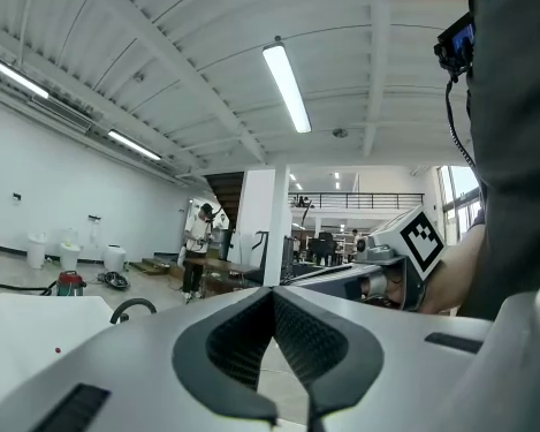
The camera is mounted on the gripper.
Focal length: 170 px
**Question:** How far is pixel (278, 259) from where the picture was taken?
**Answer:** 314.5 cm from the camera.

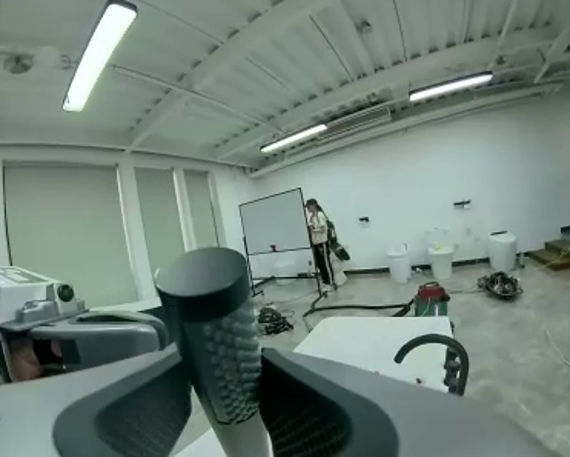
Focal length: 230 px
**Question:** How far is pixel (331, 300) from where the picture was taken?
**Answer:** 359.3 cm from the camera.

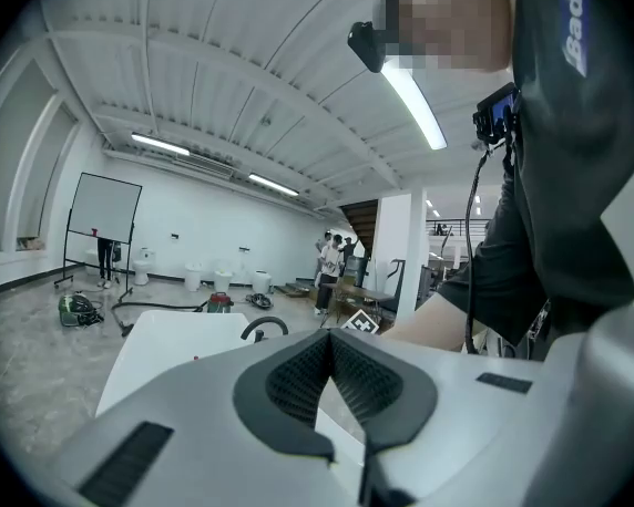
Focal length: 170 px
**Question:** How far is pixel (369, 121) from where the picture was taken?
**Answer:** 175.1 cm from the camera.

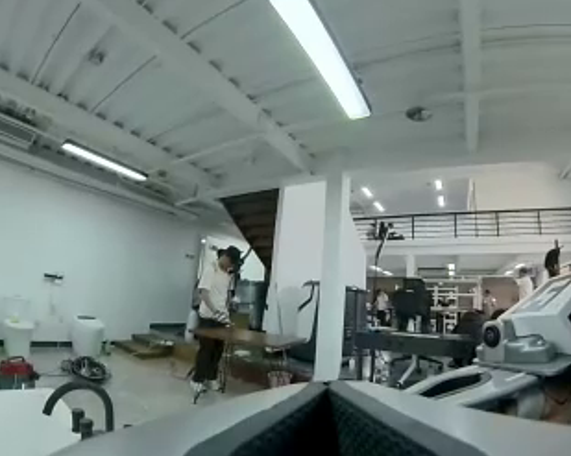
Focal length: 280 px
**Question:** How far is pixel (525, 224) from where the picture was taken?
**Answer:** 594.2 cm from the camera.

